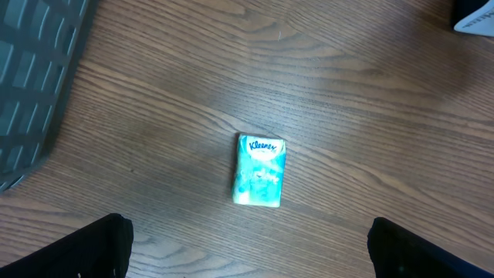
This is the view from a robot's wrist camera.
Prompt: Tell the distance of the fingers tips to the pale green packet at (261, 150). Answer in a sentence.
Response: From the fingertips, the distance to the pale green packet at (261, 150) comes to 0.175 m.

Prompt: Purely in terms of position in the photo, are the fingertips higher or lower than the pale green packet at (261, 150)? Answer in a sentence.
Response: The fingertips are lower in the photo.

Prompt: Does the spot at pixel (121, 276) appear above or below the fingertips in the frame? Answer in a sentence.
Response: In the frame, the spot at pixel (121, 276) is below the fingertips.

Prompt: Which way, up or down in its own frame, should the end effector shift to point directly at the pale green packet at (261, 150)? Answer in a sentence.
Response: In the end effector's frame, pointing straight at the pale green packet at (261, 150) requires the gripper to move down.

